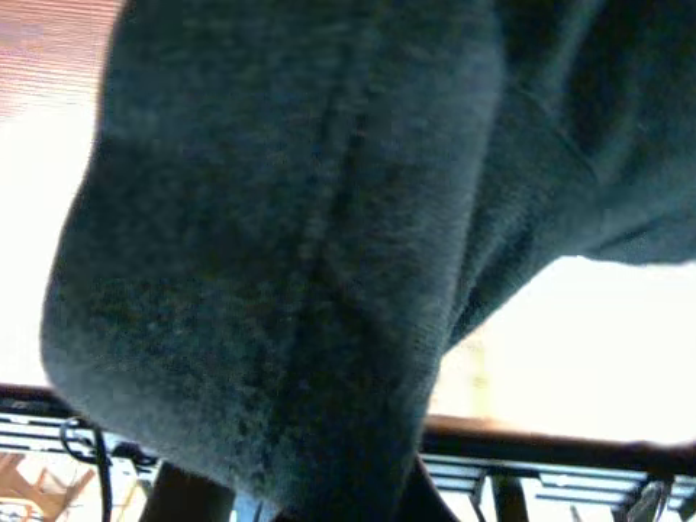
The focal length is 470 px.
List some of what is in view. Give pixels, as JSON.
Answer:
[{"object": "dark fabric", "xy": [311, 248]}]

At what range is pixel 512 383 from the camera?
33.2cm

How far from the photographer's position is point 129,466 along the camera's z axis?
39.1 cm

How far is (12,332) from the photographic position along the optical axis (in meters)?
0.349

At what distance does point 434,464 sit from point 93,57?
13.73 inches

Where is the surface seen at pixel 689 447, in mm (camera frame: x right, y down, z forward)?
(273, 149, 360)

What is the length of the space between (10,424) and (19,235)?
19.3cm

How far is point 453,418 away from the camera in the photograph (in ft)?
1.190

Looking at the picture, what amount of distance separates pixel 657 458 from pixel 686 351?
12.7 cm

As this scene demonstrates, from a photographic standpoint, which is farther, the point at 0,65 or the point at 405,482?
the point at 0,65

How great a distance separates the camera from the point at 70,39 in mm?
216

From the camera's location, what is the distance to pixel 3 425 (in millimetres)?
393

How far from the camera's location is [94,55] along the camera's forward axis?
219 millimetres

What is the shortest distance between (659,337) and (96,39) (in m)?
0.353

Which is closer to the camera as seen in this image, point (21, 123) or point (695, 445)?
point (21, 123)

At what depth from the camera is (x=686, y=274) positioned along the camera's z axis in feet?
0.850

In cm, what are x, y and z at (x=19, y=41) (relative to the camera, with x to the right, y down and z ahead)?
(-14.9, -10.0, 21.9)

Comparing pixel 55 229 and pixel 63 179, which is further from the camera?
pixel 55 229
